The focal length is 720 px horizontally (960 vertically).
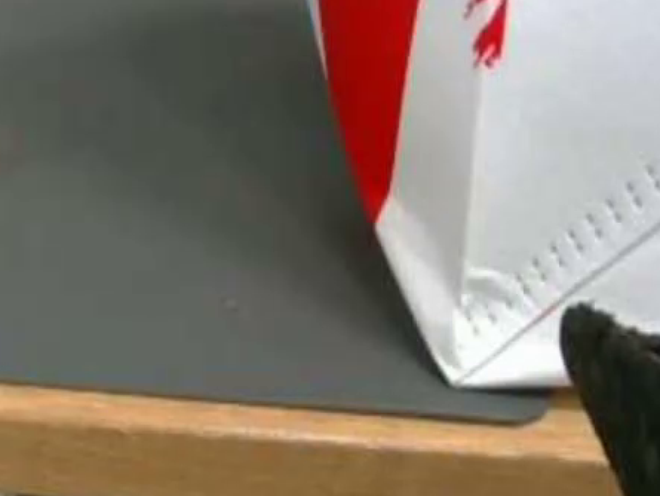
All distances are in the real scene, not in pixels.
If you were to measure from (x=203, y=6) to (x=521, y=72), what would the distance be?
36.9 cm

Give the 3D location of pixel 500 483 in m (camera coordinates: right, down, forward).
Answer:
(0.051, 0.054, 0.228)

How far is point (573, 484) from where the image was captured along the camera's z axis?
22.7 centimetres

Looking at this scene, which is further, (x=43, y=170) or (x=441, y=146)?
(x=43, y=170)

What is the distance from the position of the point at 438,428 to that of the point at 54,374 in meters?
0.12

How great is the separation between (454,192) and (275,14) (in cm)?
33.2

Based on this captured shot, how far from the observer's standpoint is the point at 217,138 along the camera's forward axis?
0.36m

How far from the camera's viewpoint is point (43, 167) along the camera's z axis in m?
0.33

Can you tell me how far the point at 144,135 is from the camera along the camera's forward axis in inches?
14.23

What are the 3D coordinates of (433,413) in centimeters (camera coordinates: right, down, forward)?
(3.1, 3.8, 22.9)

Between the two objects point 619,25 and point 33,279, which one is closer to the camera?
point 619,25

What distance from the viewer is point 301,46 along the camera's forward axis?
47.4 centimetres

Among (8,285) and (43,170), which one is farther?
(43,170)

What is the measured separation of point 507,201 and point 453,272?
0.070ft

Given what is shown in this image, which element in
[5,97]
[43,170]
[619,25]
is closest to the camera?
[619,25]

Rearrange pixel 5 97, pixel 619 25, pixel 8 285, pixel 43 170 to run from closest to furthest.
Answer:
pixel 619 25
pixel 8 285
pixel 43 170
pixel 5 97

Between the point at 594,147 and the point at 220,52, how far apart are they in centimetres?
29.1

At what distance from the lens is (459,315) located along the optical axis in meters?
0.22

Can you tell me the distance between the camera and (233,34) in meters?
0.48

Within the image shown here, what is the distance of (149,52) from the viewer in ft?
1.48

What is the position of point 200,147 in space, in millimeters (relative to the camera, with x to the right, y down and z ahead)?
(-64, -37, 357)

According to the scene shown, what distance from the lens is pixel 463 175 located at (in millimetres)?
211

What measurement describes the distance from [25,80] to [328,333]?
250mm
